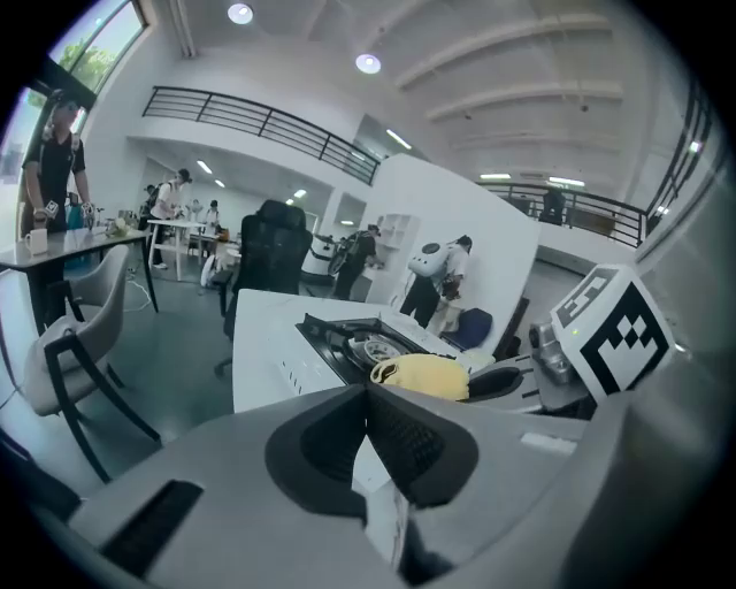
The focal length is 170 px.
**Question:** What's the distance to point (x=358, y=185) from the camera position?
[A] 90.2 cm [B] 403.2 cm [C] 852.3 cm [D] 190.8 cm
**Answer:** [B]

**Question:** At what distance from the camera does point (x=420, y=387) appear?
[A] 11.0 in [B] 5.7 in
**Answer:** [B]

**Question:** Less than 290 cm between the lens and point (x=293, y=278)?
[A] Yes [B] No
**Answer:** [A]

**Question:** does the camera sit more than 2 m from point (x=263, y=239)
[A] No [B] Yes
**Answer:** [A]

